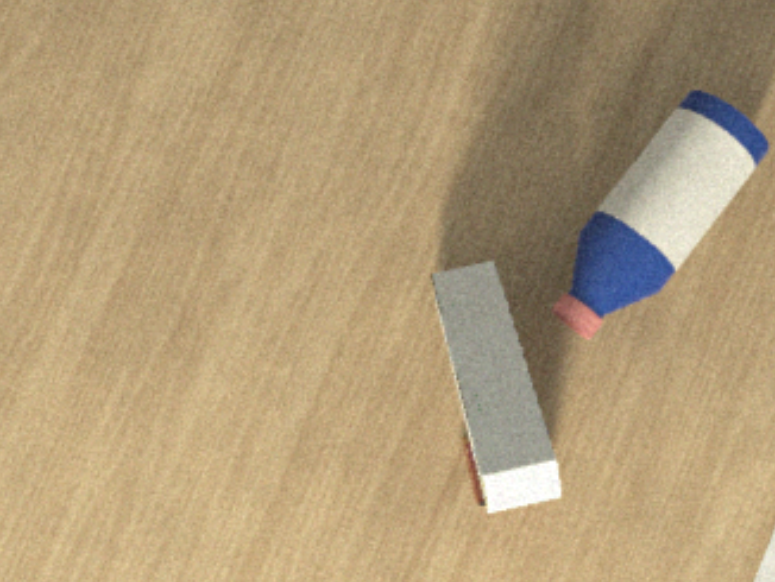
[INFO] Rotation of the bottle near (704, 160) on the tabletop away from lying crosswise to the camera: 52°
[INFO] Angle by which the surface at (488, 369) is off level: 45°
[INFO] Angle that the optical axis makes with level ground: 84°
